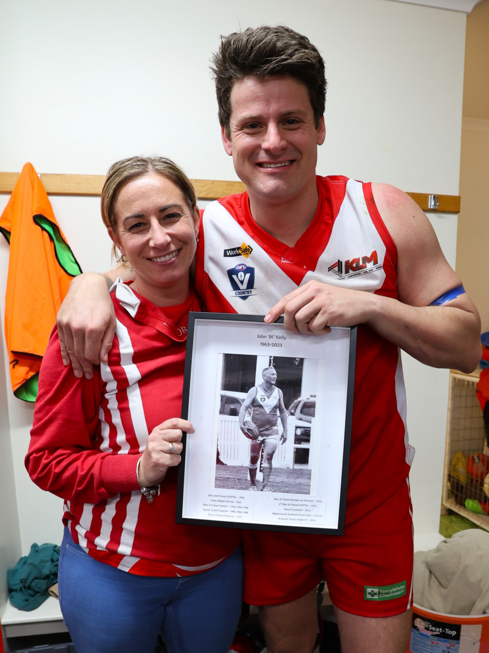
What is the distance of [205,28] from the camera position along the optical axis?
7.11 ft

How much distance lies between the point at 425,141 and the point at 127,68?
4.89ft

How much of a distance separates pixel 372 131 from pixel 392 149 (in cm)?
13

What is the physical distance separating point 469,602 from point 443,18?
2.62 meters

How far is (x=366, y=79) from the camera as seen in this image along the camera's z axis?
7.55 ft

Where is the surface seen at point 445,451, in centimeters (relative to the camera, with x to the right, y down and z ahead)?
(126, 79, 293)

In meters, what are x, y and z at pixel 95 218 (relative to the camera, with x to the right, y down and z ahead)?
(-0.70, -0.50, 2.18)

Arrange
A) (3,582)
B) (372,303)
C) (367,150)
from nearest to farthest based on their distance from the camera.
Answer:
1. (372,303)
2. (3,582)
3. (367,150)

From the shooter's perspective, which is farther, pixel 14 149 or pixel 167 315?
pixel 14 149

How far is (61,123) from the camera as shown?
83.5 inches

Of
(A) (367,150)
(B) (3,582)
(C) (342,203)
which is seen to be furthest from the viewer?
(A) (367,150)

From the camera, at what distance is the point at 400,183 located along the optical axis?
7.77 ft

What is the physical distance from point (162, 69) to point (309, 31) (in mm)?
731

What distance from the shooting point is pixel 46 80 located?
209 cm

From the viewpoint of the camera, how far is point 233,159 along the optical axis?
1.08 metres

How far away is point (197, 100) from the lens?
2.20m

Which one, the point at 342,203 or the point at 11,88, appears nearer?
the point at 342,203

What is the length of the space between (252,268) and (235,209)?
0.18m

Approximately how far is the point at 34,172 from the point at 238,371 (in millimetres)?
1596

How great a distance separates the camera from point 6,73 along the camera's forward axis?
2061mm

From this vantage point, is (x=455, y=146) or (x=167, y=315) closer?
(x=167, y=315)

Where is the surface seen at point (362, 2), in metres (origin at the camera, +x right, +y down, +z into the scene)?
(0.57, -1.57, 2.26)

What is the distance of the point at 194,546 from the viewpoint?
3.35ft
